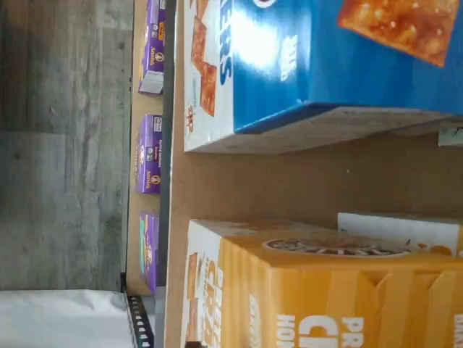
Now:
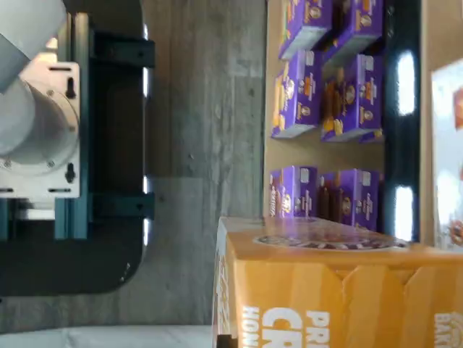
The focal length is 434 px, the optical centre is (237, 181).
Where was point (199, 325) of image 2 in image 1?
[60, 289]
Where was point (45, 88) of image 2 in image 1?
out of view
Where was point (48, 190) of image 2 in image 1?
out of view
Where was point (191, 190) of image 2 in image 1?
[52, 147]
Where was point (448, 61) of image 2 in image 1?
out of view
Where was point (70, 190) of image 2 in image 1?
out of view
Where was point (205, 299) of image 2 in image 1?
[67, 262]
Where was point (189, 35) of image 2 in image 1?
out of view
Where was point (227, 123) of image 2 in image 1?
[94, 77]
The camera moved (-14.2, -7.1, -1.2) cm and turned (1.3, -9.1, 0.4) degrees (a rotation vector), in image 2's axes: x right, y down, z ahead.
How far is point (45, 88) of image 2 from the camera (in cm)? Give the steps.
Same point in image 1: out of view, so can't triangulate
Depth by eye ≈ 60.7 cm
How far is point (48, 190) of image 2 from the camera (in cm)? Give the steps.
Same point in image 1: out of view, so can't triangulate
Depth by eye ≈ 61.2 cm
